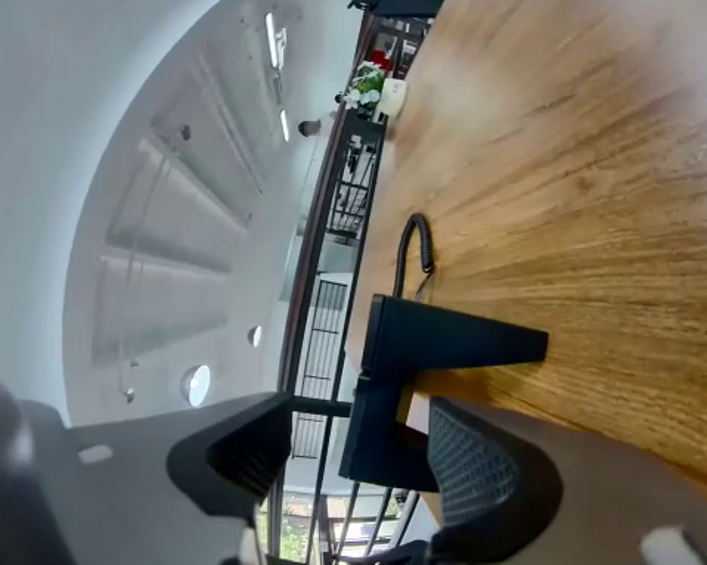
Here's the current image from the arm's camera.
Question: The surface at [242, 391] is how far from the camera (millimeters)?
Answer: Approx. 5124 millimeters.

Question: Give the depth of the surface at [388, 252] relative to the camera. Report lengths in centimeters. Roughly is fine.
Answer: Approx. 46 centimeters.

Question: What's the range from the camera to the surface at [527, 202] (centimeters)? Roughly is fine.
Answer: Approx. 13 centimeters.

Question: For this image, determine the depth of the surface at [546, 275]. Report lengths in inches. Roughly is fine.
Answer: Approx. 4 inches.

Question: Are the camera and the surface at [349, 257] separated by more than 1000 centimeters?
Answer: No.

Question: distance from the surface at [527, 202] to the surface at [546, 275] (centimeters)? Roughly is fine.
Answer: Approx. 6 centimeters.

